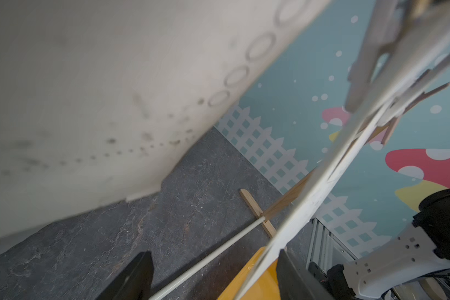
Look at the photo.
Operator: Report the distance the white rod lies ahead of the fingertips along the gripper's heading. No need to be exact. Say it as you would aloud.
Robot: Fourteen centimetres.
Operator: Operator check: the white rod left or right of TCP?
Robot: Left.
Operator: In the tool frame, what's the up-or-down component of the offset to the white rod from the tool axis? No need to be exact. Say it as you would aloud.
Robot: Down: twenty-seven centimetres.
